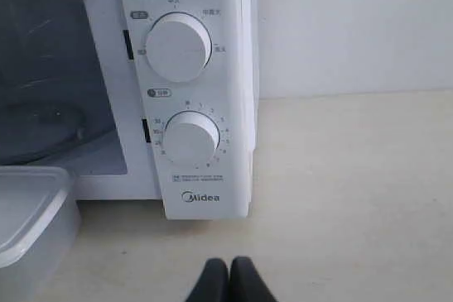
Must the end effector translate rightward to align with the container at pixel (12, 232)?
no

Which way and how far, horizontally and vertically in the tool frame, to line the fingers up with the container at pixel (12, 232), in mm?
177 millimeters left; 89 millimeters down

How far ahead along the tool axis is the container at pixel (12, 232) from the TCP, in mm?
202 millimeters

